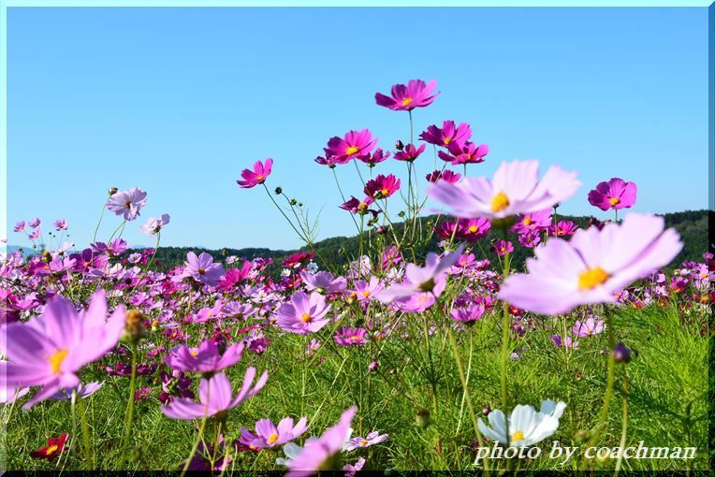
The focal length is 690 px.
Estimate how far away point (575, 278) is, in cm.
44.4
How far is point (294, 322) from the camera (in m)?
0.816
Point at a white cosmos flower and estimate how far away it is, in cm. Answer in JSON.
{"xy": [524, 424], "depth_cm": 58.9}
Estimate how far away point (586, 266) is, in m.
0.443
